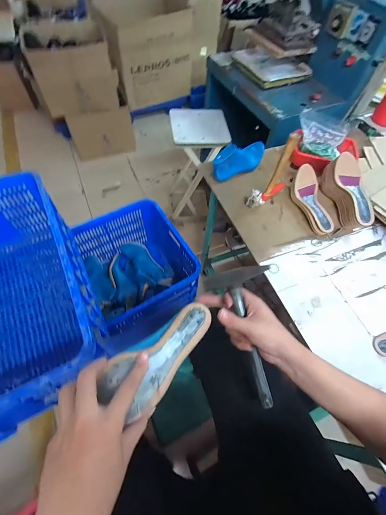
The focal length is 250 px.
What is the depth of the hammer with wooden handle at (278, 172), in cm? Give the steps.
Edges: (301, 132), (248, 207)
Real span parallel to the image plane: about 27.1 cm
Span in the image = sqrt((301 - 248)^2 + (207 - 132)^2) = 92 px
Depth = focal length * real span / span in the image = 250 * 27.1 / 92 = 73.6 cm
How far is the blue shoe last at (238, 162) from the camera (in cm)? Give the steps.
Edges: (213, 168), (265, 148)
Real span parallel to the image plane: about 19.0 cm
Span in the image = sqrt((265 - 213)^2 + (168 - 148)^2) = 56 px
Depth = focal length * real span / span in the image = 250 * 19.0 / 56 = 84.8 cm
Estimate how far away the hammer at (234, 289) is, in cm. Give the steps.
Edges: (259, 265), (263, 407)
Real span parallel to the image plane: about 24.1 cm
Span in the image = sqrt((263 - 259)^2 + (407 - 265)^2) = 142 px
Depth = focal length * real span / span in the image = 250 * 24.1 / 142 = 42.4 cm
